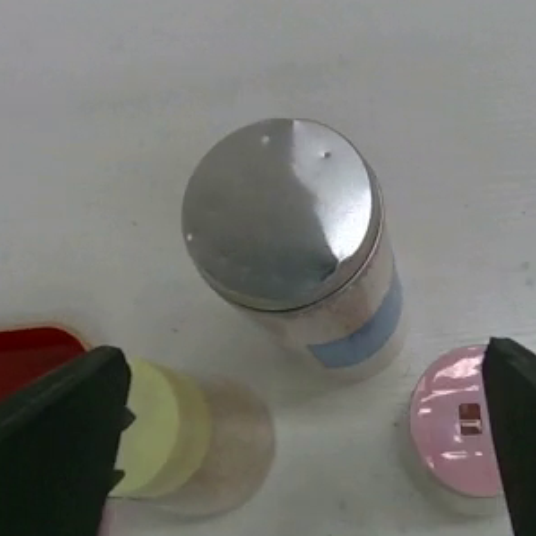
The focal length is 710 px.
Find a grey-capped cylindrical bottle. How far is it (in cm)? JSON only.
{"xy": [282, 208], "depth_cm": 20.4}
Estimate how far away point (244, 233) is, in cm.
20.3
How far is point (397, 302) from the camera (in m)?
0.28
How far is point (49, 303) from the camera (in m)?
0.37
